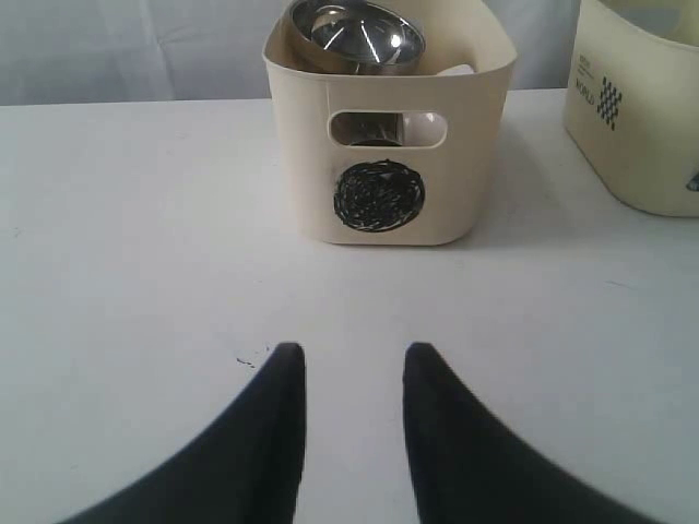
Depth of the circle-marked bin at (382,207) from the viewer? (Unit: inches) Round it. Spell it out.
fifteen inches
Distance of the surface at (445,214) from the lens? (Unit: inches) Round it. Spell it out.
sixteen inches
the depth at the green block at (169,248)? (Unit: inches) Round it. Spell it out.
not in the image
Find the shiny steel bowl and give the pixel.
(355,33)
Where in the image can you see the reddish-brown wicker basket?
not in view
How far is the surface at (692,81) to the surface at (431,314)? (Unit: inches) Round it. Spell it out.
ten inches
